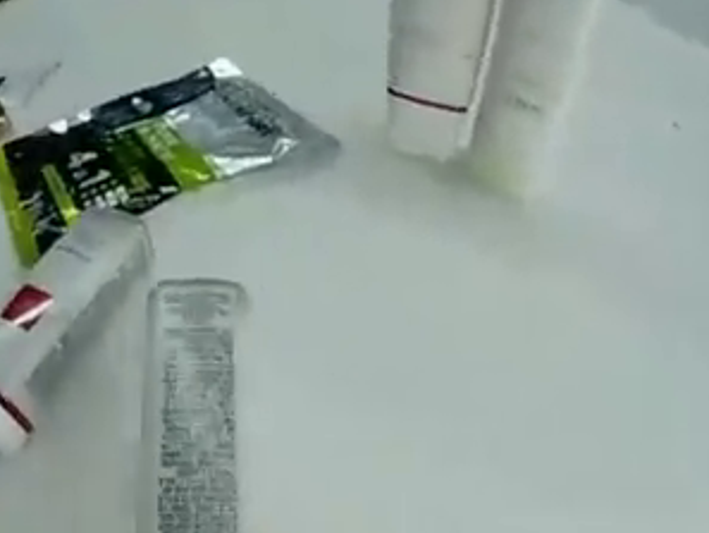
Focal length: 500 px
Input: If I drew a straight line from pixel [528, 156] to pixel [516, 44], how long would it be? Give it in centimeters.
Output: Approximately 5.6 centimeters
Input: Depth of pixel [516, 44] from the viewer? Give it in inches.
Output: Approximately 7.9 inches
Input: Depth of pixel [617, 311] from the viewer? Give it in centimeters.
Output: Approximately 21.0 centimeters
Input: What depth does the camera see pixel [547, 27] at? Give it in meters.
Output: Approximately 0.186 meters
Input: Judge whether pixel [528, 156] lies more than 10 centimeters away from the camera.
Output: Yes
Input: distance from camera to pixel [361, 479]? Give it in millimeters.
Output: Approximately 145 millimeters
